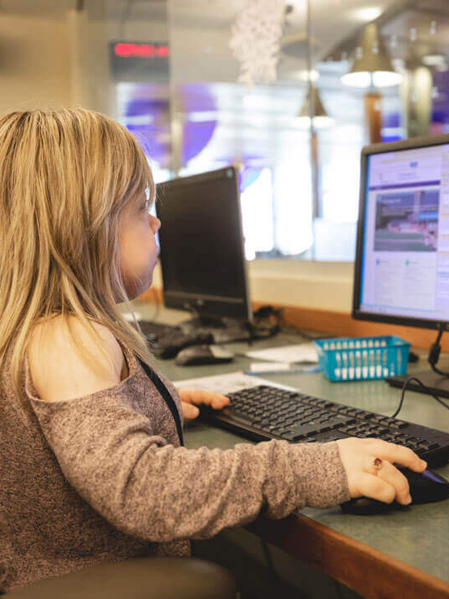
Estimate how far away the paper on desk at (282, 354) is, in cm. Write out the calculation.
Edge pixels: (245, 355), (317, 352)
Physical span ≈ 17.6 cm
Span in the image = sqrt((317 - 245)^2 + (355 - 352)^2) = 72 px
Focal length ≈ 630 px
Depth = focal length * physical span / span in the image = 630 * 17.6 / 72 = 154.0 cm
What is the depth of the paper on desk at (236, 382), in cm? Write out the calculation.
Edge pixels: (174, 383), (298, 391)
Physical span ≈ 24.7 cm
Span in the image = sqrt((298 - 174)^2 + (391 - 383)^2) = 124 px
Depth = focal length * physical span / span in the image = 630 * 24.7 / 124 = 125.5 cm
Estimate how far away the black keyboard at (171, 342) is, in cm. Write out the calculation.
Edge pixels: (139, 328), (214, 340)
Physical span ≈ 20.6 cm
Span in the image = sqrt((214 - 139)^2 + (340 - 328)^2) = 76 px
Depth = focal length * physical span / span in the image = 630 * 20.6 / 76 = 170.8 cm
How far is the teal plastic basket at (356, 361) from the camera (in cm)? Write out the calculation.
Edge pixels: (318, 361), (409, 357)
Physical span ≈ 18.3 cm
Span in the image = sqrt((409 - 318)^2 + (361 - 357)^2) = 91 px
Depth = focal length * physical span / span in the image = 630 * 18.3 / 91 = 126.7 cm
